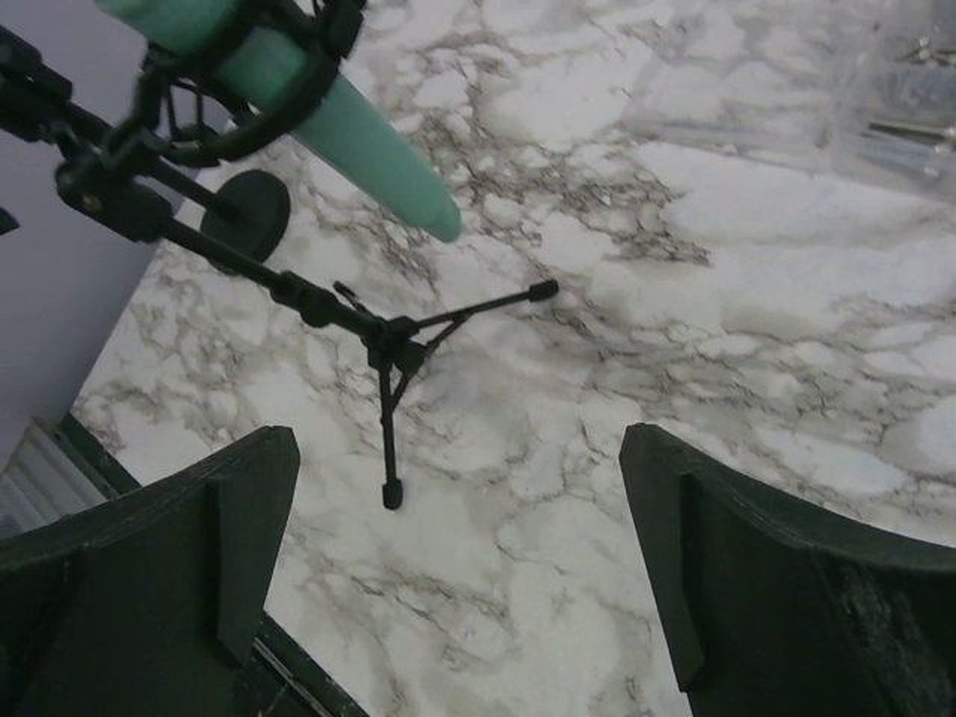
Where should a text box go to avoid covering the tripod stand @ (105,157), left or right?
A: left B: right
B
Which side should I shove the tripod stand @ (105,157) from, left or right, so it slides out of the frame across the more distant side edge?
A: left B: right
A
